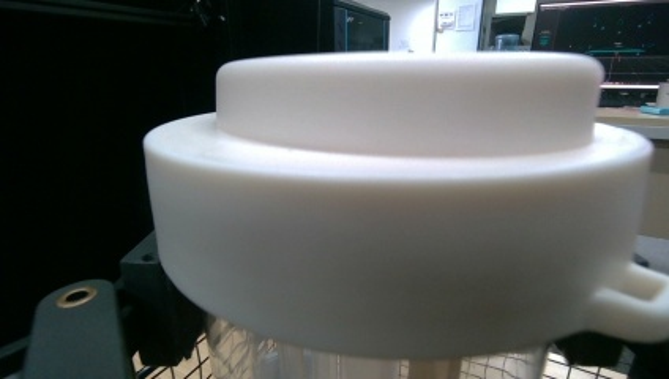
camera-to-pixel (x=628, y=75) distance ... 1.39 m.
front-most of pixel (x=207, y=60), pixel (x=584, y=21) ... Pixel (x=207, y=60).
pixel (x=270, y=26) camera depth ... 1.20 m.
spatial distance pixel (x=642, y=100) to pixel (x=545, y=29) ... 0.48 m.
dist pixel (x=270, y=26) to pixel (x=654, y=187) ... 1.43 m.
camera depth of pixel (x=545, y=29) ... 1.47 m.
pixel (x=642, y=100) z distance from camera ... 1.37 m.
